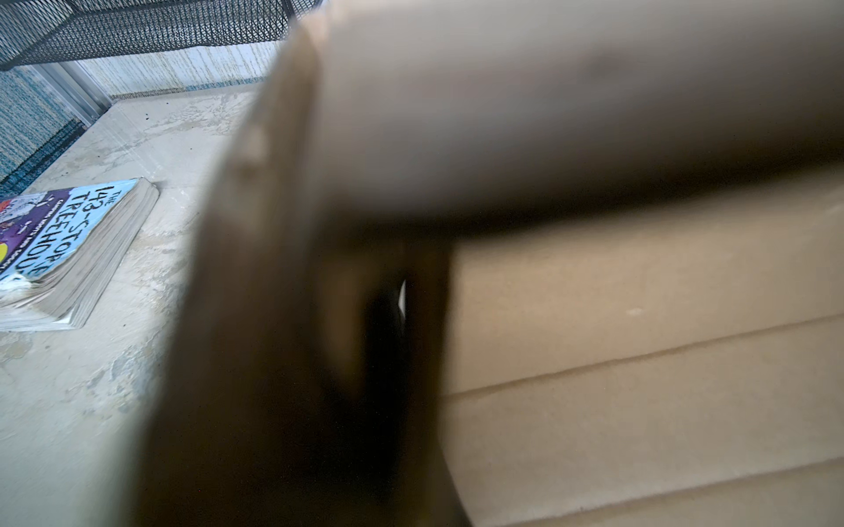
If the end effector travels 0.4 m straight along where it's pointed, does it stop short of the book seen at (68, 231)?
Answer:
No
Is the book positioned to the left or right of the gripper in this frame?
Answer:
left
